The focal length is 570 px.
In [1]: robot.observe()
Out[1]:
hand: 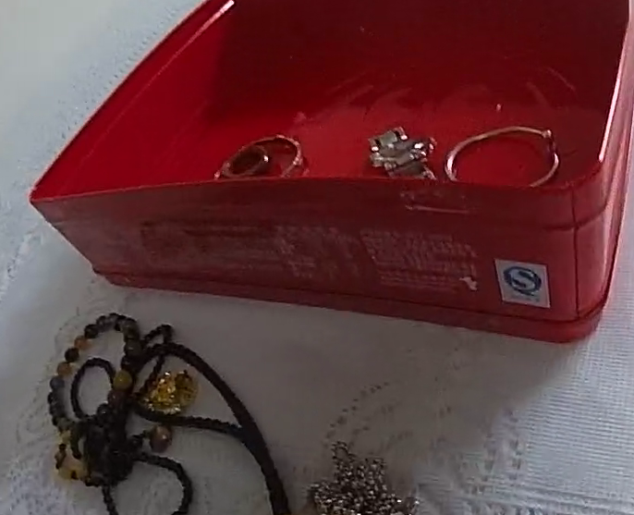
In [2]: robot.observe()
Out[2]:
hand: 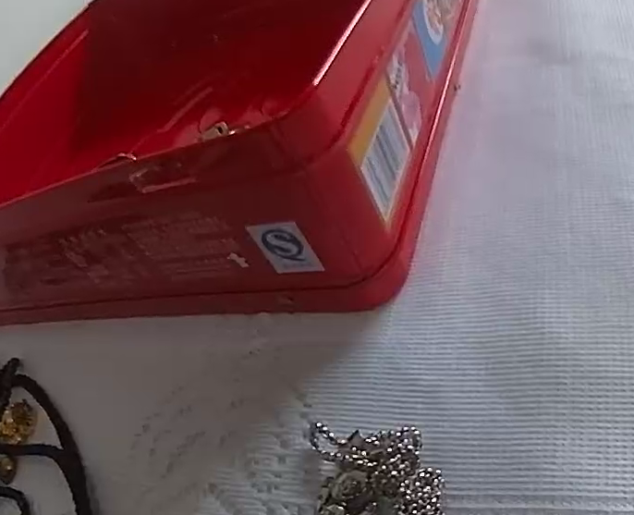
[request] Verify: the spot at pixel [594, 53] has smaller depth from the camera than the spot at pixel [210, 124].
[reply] Yes.
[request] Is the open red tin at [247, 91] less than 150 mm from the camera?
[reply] No.
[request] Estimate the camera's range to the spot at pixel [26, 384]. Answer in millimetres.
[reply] 212
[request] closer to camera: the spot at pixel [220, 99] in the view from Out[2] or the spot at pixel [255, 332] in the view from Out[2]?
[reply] spot at pixel [255, 332] in the view from Out[2]
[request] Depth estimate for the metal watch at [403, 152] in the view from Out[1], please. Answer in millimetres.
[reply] 239
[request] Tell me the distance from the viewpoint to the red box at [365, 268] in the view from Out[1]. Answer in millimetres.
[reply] 187
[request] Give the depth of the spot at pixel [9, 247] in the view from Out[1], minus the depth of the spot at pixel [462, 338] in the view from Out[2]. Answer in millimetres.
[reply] 254
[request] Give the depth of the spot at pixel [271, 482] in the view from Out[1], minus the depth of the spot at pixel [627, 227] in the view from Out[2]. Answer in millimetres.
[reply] 28
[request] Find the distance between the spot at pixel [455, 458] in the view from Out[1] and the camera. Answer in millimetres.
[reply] 160
